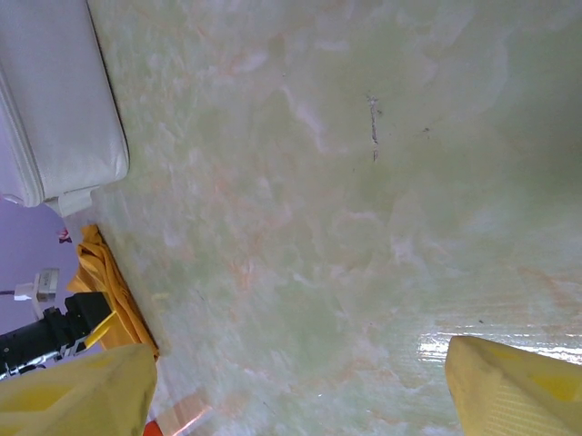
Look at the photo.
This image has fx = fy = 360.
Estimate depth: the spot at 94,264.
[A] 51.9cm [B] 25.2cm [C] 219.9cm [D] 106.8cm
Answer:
A
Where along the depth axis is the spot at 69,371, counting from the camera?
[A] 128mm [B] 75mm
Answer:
B
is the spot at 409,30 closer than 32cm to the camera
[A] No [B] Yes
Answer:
B
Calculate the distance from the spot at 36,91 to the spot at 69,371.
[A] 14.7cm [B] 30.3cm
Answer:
B
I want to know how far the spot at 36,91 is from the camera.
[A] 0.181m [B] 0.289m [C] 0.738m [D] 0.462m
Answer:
B
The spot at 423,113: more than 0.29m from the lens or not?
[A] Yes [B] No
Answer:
B
